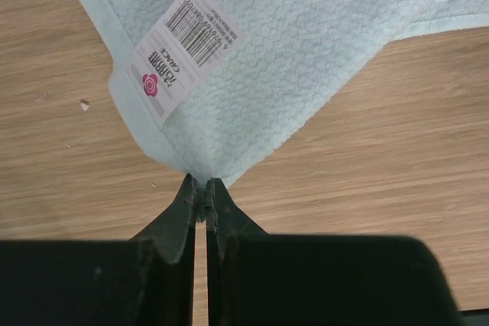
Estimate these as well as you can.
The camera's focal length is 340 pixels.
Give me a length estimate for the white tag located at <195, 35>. Approximately 5.2 cm
